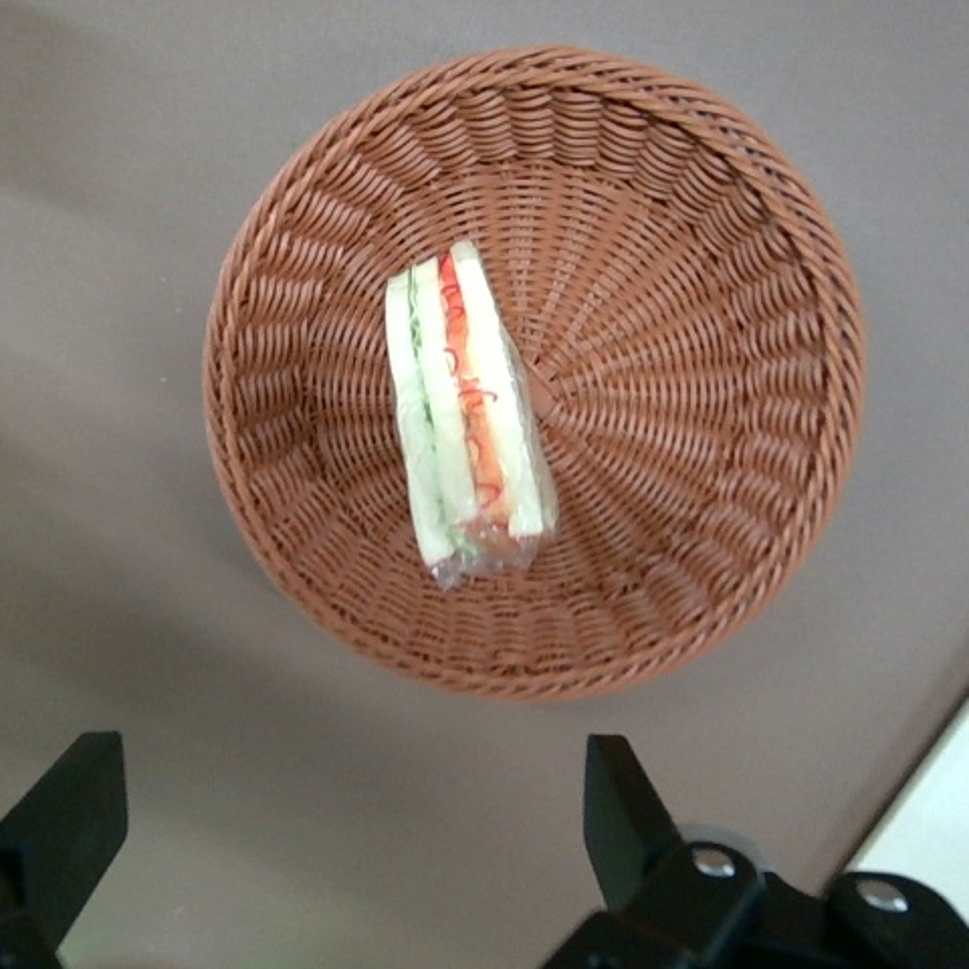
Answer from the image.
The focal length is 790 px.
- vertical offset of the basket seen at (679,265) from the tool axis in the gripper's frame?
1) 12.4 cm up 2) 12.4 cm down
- 1)
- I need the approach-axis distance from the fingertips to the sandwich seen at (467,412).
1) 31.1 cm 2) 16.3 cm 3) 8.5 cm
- 2)
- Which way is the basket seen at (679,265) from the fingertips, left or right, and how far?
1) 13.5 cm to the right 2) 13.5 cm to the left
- 1)
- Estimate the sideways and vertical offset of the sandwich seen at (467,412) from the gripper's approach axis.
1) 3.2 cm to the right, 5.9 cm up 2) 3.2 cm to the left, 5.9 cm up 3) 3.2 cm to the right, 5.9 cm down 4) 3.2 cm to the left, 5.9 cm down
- 1)
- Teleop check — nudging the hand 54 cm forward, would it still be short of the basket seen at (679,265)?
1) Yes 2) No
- 2)
